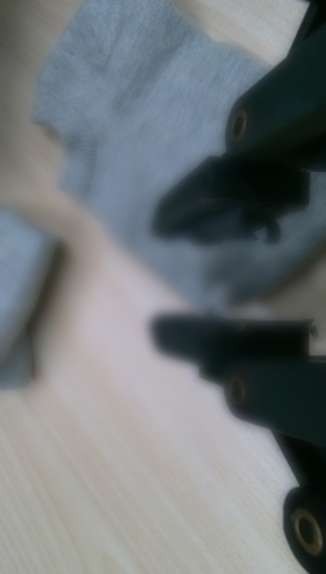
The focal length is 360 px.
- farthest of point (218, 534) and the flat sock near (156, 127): The flat sock near (156, 127)
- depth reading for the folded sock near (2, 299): 15.7 cm
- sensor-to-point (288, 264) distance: 11.8 cm
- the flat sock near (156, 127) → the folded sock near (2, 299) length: 9.7 cm
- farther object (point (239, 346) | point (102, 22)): Point (102, 22)
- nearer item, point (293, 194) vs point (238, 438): Point (293, 194)
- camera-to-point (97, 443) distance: 16.0 cm
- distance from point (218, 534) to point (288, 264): 10.2 cm
